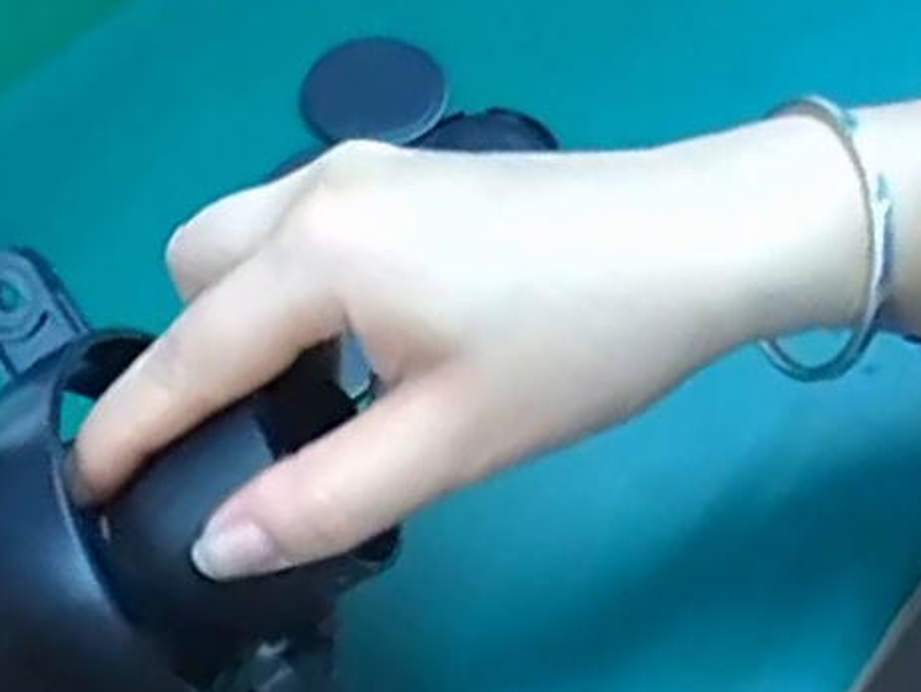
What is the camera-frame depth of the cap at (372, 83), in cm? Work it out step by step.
Edge pixels: (299, 91), (447, 91)
True size across the view: about 5.3 cm
Size in the image = 447 - 299 = 148 px
Focal length: about 1380 px
Distance from the camera = focal length * true size / size in the image = 1380 * 5.3 / 148 = 49.4 cm
